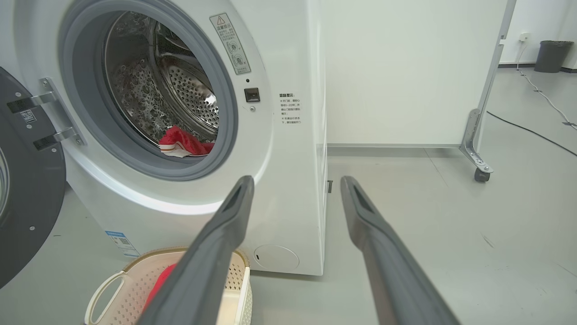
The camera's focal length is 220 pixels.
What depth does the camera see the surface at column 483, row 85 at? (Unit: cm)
I'd estimate 75.9 centimeters.
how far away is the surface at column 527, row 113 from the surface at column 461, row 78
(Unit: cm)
approx 97.0 centimeters
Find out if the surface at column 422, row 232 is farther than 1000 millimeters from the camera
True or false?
false
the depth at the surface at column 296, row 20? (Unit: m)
0.253 meters, roughly.
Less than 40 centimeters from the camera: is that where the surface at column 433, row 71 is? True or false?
false
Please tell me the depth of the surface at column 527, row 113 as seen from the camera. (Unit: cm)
It's roughly 126.6 centimeters from the lens.
